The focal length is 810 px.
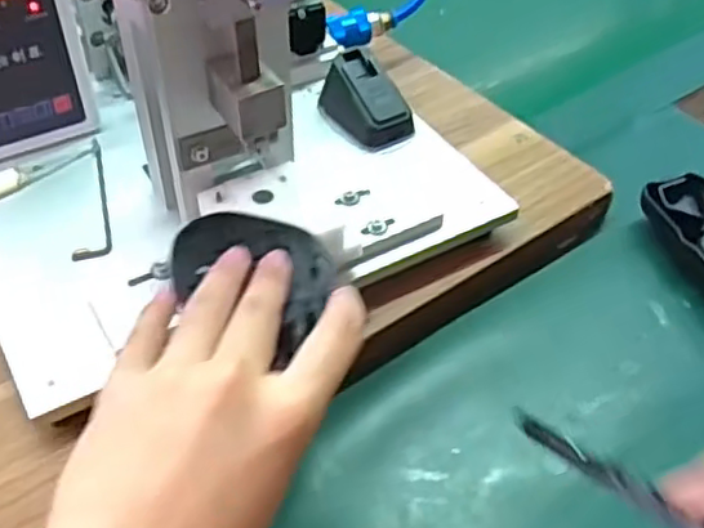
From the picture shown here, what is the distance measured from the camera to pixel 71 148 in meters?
0.527

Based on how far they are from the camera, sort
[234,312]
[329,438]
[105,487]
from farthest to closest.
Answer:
[329,438]
[234,312]
[105,487]

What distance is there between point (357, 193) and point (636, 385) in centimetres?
19.7

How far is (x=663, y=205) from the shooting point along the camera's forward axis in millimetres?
542

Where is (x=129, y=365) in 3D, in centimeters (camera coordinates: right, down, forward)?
(-8.2, 3.7, 29.7)

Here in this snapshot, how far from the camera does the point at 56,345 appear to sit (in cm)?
41.7

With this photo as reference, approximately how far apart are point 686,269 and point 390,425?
0.233 meters

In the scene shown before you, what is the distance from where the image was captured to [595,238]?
0.559 meters

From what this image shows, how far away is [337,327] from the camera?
30.6cm

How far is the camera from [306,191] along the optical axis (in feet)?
1.597

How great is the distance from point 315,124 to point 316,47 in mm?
67

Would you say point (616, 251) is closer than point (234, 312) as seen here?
No

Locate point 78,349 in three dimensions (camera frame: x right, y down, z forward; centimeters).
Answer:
(-14.2, 4.4, 41.5)

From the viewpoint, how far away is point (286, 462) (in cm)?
27.7

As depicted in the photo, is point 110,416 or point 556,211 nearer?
point 110,416

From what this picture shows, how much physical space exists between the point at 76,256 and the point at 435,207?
211mm

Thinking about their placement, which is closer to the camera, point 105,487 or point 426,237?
point 105,487

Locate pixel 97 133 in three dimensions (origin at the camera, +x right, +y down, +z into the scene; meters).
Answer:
(-0.170, -0.088, 0.539)

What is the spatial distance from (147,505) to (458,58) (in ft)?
3.879

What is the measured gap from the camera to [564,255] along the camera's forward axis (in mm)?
545

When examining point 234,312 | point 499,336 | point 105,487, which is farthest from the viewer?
point 499,336

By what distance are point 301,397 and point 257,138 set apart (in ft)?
0.547

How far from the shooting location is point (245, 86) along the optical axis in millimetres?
381
